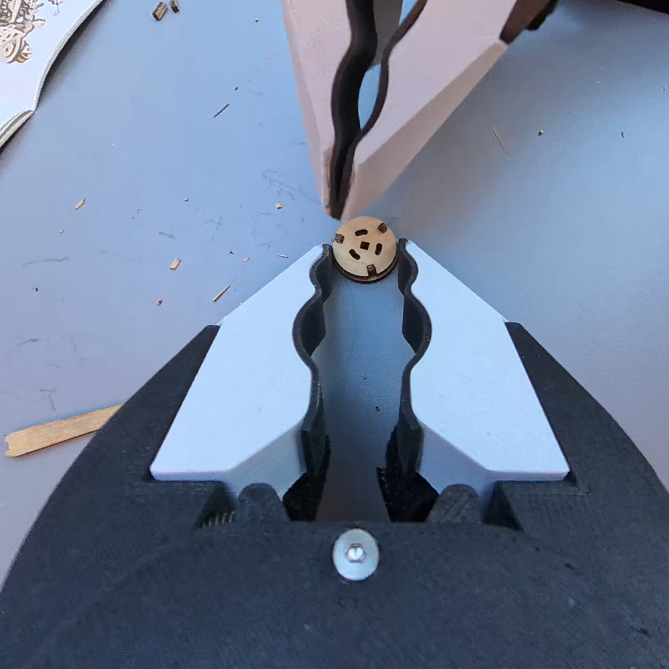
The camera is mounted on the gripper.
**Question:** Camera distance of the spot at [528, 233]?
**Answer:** 5.7 inches.

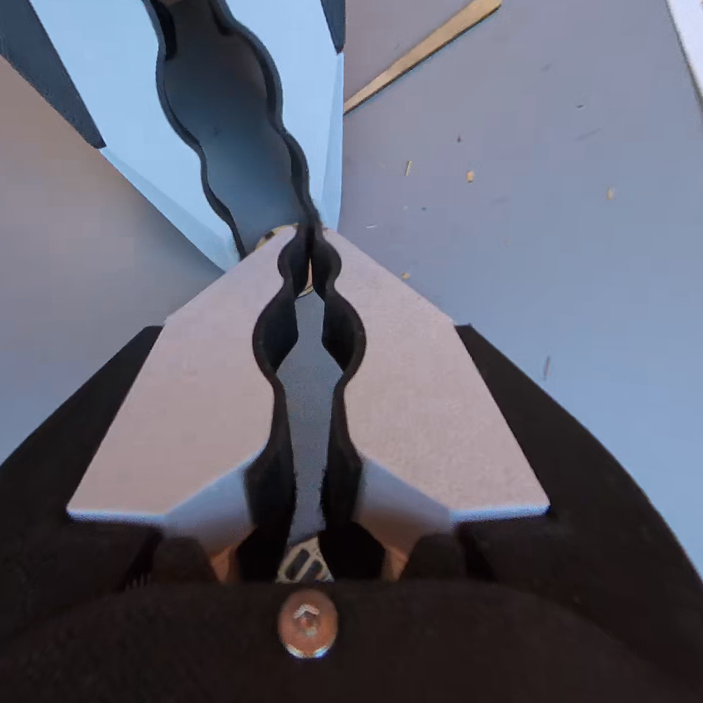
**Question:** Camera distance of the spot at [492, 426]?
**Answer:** 3.2 inches.

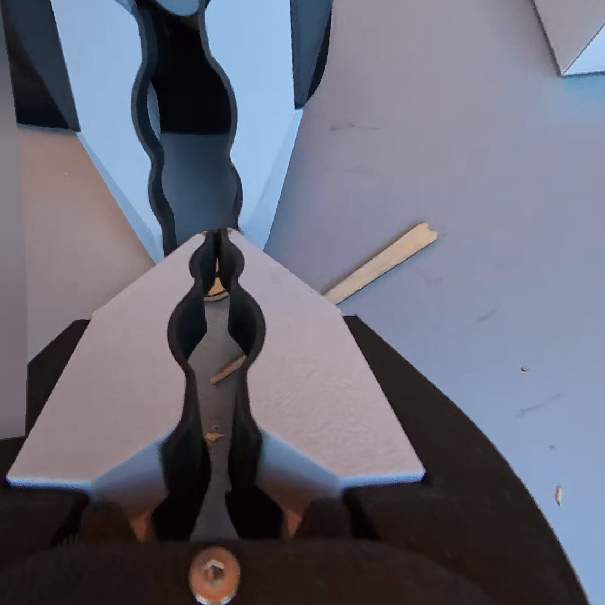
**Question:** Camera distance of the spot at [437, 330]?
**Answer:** 6.9 inches.

